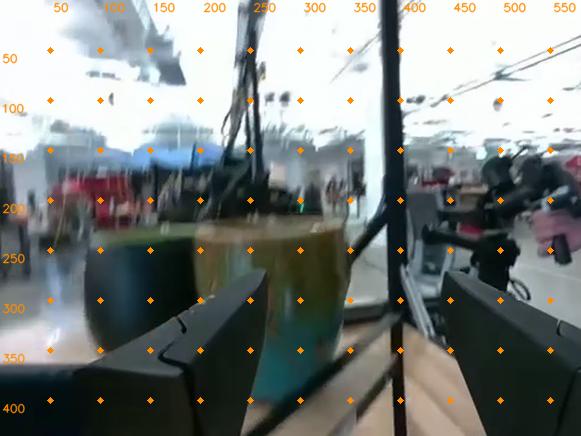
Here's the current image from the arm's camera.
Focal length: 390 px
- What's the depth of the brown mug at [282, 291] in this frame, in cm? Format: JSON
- {"result_cm": 22.7}
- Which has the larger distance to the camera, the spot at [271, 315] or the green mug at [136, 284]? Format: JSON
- {"result": "green mug at [136, 284]"}
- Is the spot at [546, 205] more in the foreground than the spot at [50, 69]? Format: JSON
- {"result": true}
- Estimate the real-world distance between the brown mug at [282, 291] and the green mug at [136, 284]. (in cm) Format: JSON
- {"result_cm": 12.4}
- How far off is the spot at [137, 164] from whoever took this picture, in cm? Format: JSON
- {"result_cm": 480.3}
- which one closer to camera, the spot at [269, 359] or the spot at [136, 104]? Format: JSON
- {"result": "spot at [269, 359]"}
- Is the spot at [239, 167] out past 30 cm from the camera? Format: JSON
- {"result": true}
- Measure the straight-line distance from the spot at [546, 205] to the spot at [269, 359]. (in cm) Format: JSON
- {"result_cm": 66.0}
